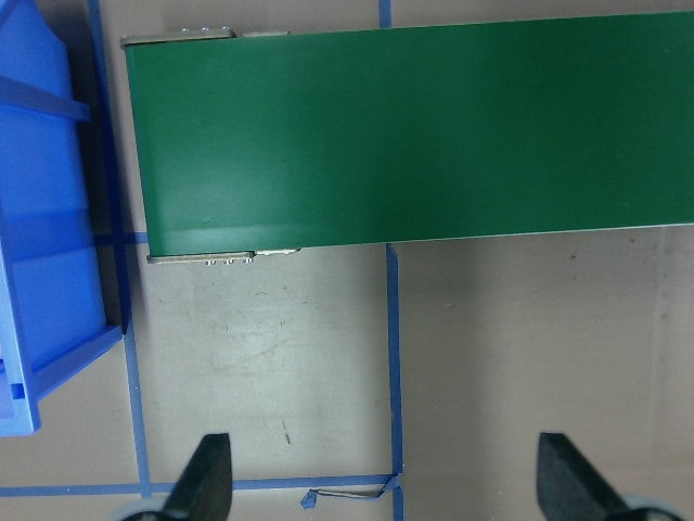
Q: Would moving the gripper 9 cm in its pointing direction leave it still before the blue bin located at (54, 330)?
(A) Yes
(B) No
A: (A) Yes
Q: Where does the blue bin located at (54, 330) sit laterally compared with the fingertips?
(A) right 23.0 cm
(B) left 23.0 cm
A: (B) left 23.0 cm
